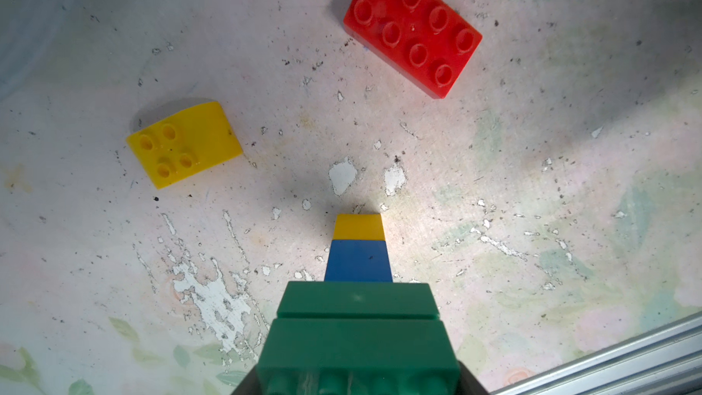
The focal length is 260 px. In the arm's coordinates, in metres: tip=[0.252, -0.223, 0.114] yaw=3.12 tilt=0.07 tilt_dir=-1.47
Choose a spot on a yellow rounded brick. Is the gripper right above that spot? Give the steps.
Yellow rounded brick: pixel (185, 144)
Going straight down, the gripper lands at: (358, 232)
Offset right in the picture ≈ -0.101 m
Offset up in the picture ≈ 0.063 m
Picture right, in the arm's axes = (cos(yaw), sin(yaw)) = (cos(3.12), sin(3.12)) = (-1.000, 0.022)
Picture up, in the arm's axes = (-sin(yaw), cos(yaw)) = (-0.022, -1.000)
Move = offset right · picture right + offset up · picture up = -0.101 · (-1.000, 0.022) + 0.063 · (-0.022, -1.000) = (0.100, -0.065) m
Goal = tip + move = (0.252, -0.223) + (0.100, -0.065) = (0.352, -0.288) m
Distance to move = √(0.100² + (-0.065)²) = 0.119 m
Lined up (within 0.02 m)? 0.119 ≥ 0.02, so no
